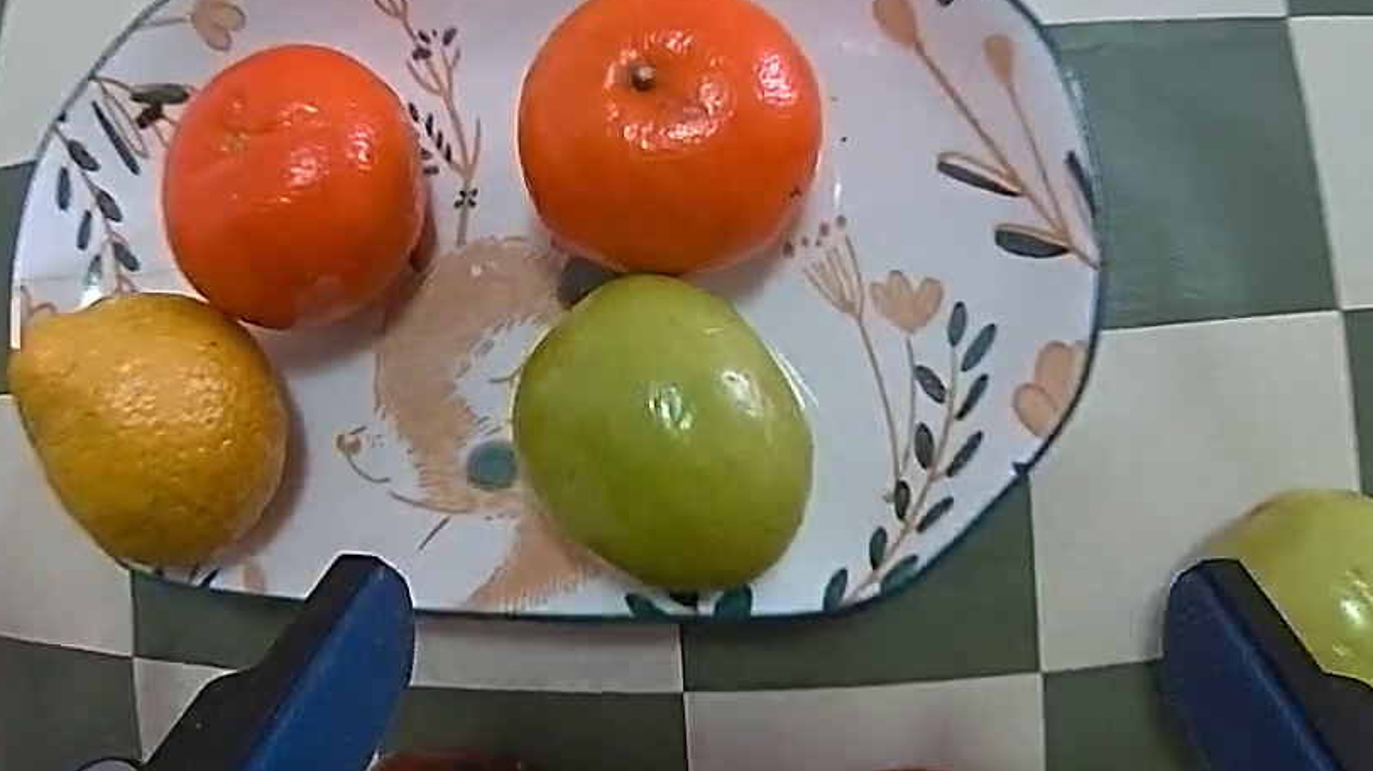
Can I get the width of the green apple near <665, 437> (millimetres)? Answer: 58 mm.
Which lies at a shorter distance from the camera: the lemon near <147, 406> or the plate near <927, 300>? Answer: The lemon.
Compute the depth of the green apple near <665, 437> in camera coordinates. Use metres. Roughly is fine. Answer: 0.18 m.
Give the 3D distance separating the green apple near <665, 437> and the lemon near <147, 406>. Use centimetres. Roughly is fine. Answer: 11 cm.
